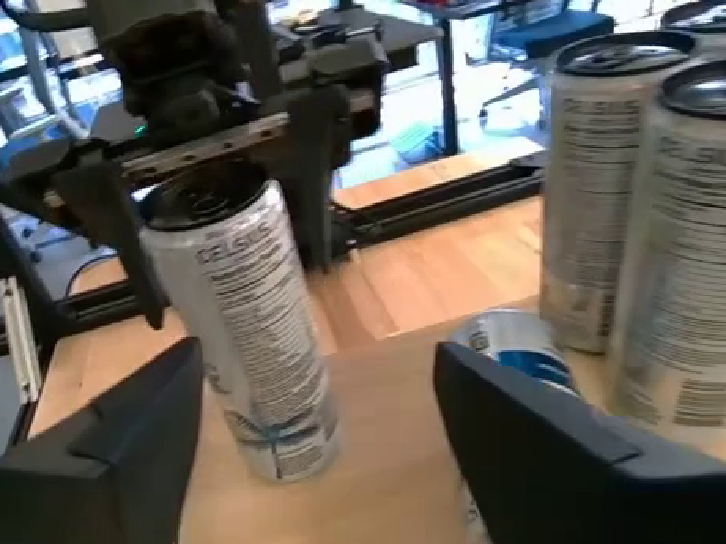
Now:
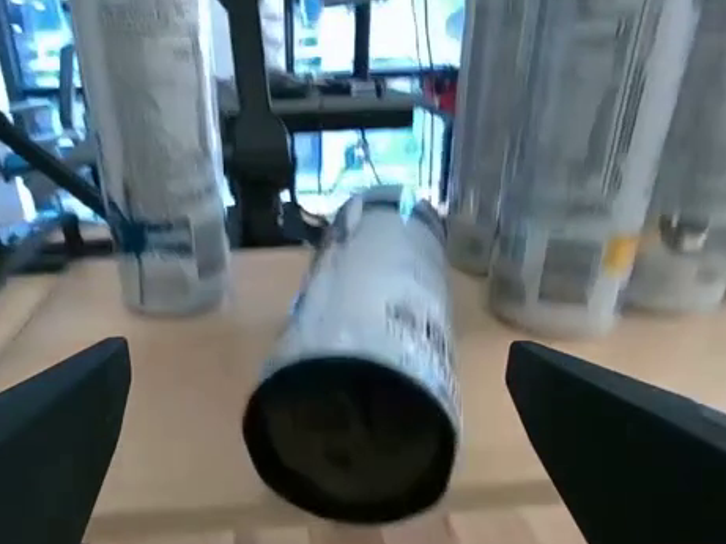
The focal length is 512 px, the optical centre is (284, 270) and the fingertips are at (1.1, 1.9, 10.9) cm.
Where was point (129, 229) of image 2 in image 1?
[261, 431]
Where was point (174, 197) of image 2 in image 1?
[296, 396]
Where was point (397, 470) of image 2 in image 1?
out of view
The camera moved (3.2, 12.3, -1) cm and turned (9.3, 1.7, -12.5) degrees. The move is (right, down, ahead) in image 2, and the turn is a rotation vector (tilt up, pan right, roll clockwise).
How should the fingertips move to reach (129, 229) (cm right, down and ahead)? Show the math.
In image 1: (261, 431)
Lens distortion: small
Without the rotation = (261, 431) rotated by (-9.3, -1.7, 12.5) degrees = (198, 517)
Parallax in y = 517 - 229 = 288 px
Pixels from centre = 517 - 270 = 247 px
Depth = (focal length × move down - pixels from centre × move ahead) / parallax = (512 × 12.3 - 247 × (-1)) / 288 = (6297.6 - (-247)) / 288 = 6544.6 / 288 = 22.7 cm
Right of the camera = (x - centre x) × depth / focal length = (129 - 284) × 22.7 / 512 = -6.9 cm
Down from the camera = (y - centre y) × depth / focal length = (229 - 270) × 22.7 / 512 = -1.8 cm
Offset = (right, down, depth) - fingertips = (-6.9, -1.8, 22.7) - (1.1, 1.9, 10.9) = (-8.0, -3.7, 11.8) cm
Between the fingers? no
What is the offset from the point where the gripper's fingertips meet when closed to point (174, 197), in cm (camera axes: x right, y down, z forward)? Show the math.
In image 1: (296, 396)
Lens distortion: small
Without the rotation = (296, 396) rotated by (-9.3, -1.7, 12.5) degrees = (243, 486)
Parallax in y = 486 - 197 = 289 px
Pixels from centre = 486 - 270 = 216 px
Depth = (focal length × move down - pixels from centre × move ahead) / parallax = (512 × 12.3 - 216 × (-1)) / 289 = (6297.6 - (-216)) / 289 = 6513.6 / 289 = 22.5 cm
Right of the camera = (x - centre x) × depth / focal length = (174 - 284) × 22.5 / 512 = -4.8 cm
Down from the camera = (y - centre y) × depth / focal length = (197 - 270) × 22.5 / 512 = -3.2 cm
Offset = (right, down, depth) - fingertips = (-4.8, -3.2, 22.5) - (1.1, 1.9, 10.9) = (-5.9, -5.1, 11.6) cm
Between the fingers? no
